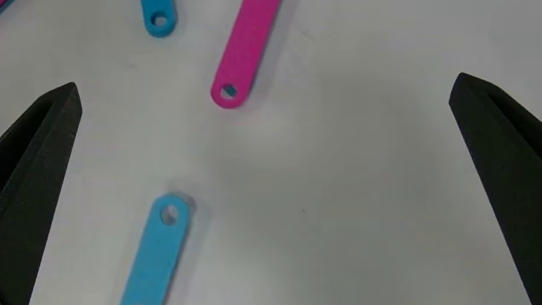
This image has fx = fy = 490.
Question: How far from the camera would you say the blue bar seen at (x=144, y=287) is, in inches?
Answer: It's about 9.3 inches away.

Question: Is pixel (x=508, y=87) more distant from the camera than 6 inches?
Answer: yes

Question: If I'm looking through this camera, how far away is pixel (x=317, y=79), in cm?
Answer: Around 27.3 centimetres.

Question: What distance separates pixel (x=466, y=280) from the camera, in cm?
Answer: Estimated at 25.7 centimetres.

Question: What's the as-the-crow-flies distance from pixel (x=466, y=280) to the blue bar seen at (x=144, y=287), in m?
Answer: It comes to 0.160 metres.

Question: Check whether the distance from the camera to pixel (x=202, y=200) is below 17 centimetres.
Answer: no

